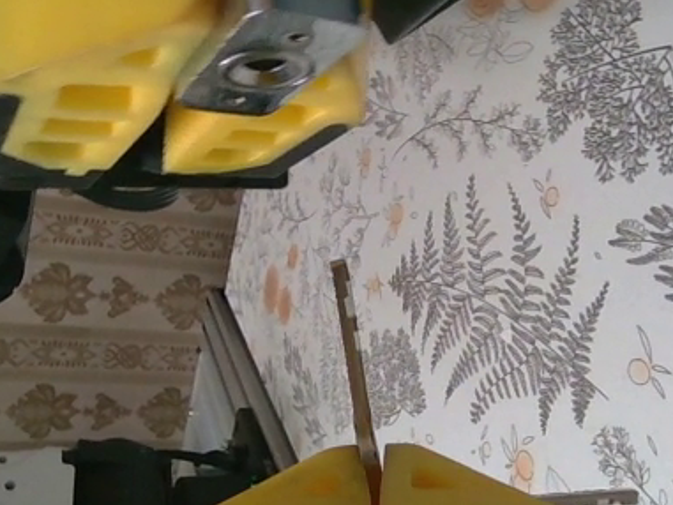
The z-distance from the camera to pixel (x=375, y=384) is 37.7 cm.
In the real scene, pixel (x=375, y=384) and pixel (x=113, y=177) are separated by 25.6 cm, point to point.
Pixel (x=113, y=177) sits 14.6 cm from the camera.
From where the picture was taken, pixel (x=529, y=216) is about 26.4 cm away.
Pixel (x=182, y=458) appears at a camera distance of 50.4 cm.
